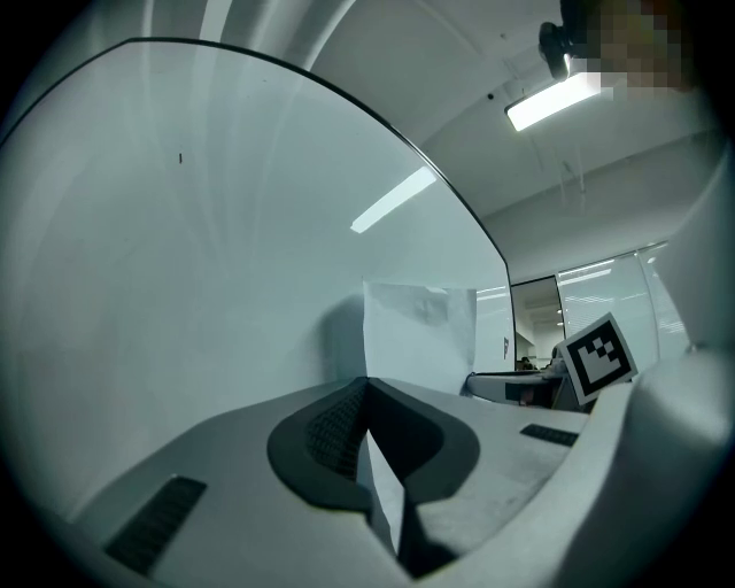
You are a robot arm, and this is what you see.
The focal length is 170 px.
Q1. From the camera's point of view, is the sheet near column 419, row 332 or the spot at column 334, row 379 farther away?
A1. The sheet near column 419, row 332

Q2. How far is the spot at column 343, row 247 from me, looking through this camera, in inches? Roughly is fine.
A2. Approx. 5 inches

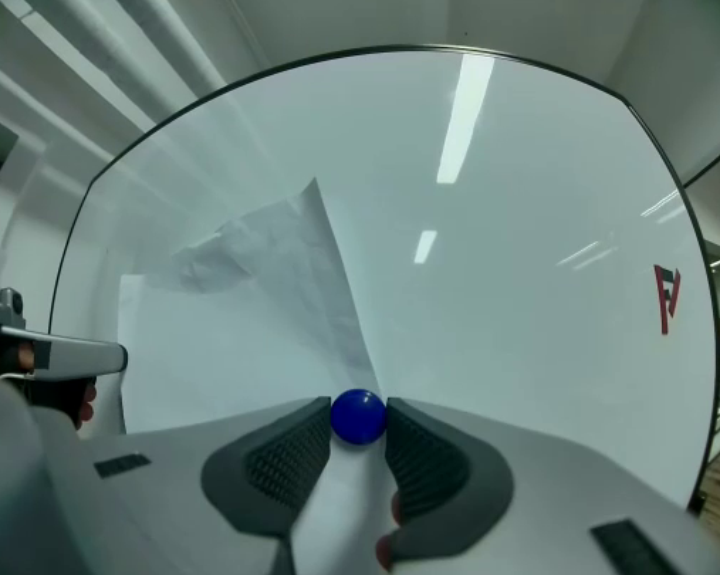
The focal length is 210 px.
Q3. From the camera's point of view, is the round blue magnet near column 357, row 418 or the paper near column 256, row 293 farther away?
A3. The paper

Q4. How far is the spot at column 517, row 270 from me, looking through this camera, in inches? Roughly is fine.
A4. Approx. 4 inches

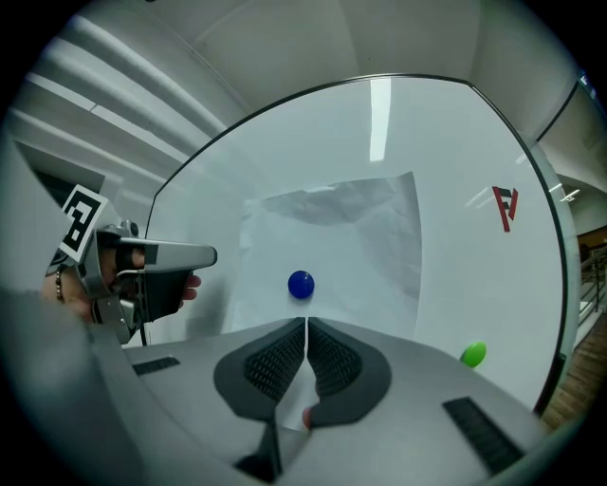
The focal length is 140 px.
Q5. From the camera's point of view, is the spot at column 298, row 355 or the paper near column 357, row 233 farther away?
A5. The paper near column 357, row 233

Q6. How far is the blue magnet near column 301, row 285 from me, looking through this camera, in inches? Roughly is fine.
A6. Approx. 6 inches

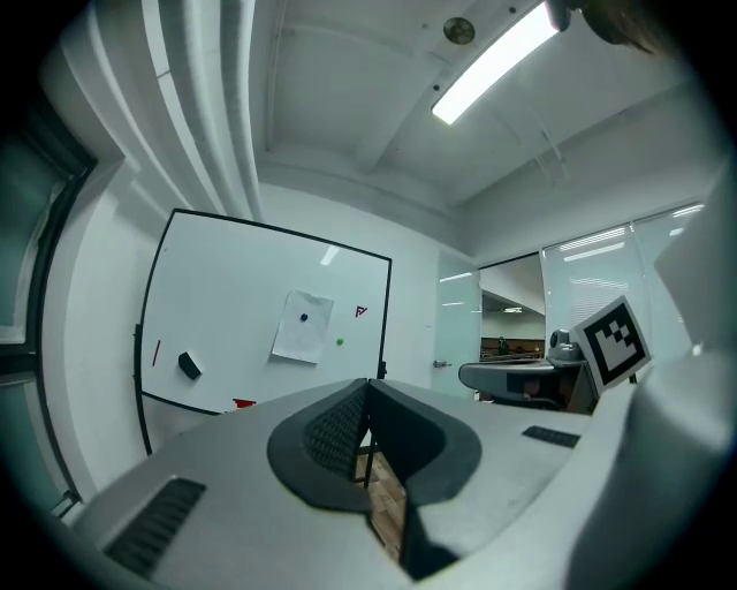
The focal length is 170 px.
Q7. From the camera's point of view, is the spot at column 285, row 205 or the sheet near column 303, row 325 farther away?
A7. The spot at column 285, row 205

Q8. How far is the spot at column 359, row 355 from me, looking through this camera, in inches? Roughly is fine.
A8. Approx. 33 inches

